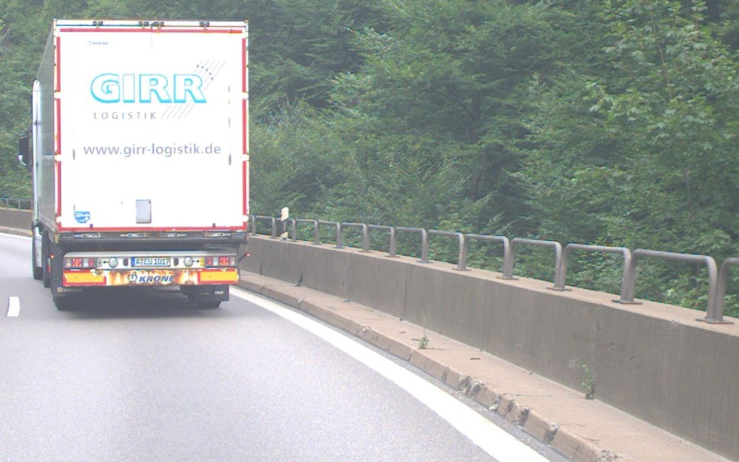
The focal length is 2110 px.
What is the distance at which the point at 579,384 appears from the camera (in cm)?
1669

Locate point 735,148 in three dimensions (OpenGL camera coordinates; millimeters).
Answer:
(5167, 1149, -29939)

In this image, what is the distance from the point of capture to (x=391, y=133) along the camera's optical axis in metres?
56.1

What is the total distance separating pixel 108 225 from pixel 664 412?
14.1 m

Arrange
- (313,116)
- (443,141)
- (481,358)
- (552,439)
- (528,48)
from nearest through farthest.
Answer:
1. (552,439)
2. (481,358)
3. (443,141)
4. (528,48)
5. (313,116)

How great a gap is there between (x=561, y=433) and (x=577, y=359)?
10.4ft

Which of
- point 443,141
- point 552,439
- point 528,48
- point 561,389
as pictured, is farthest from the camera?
point 528,48

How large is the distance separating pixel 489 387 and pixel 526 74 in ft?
144

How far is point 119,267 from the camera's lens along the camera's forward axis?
1066 inches

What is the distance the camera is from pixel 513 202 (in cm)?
6731

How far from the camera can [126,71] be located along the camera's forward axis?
26.8 metres

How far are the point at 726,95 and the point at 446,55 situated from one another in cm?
2315

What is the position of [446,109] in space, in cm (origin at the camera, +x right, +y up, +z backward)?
(230, 359, -6275)

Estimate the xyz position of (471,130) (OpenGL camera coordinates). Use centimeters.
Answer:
(282, 277, -5853)

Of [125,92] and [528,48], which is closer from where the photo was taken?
[125,92]

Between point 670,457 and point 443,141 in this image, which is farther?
point 443,141

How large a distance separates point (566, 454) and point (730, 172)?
22.7 m

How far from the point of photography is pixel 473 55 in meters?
59.8

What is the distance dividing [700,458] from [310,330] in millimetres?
13243

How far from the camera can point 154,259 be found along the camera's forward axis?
2704cm

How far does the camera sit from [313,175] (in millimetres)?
68679

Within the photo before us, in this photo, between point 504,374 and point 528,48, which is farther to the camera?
point 528,48

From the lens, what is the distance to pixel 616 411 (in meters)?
14.7
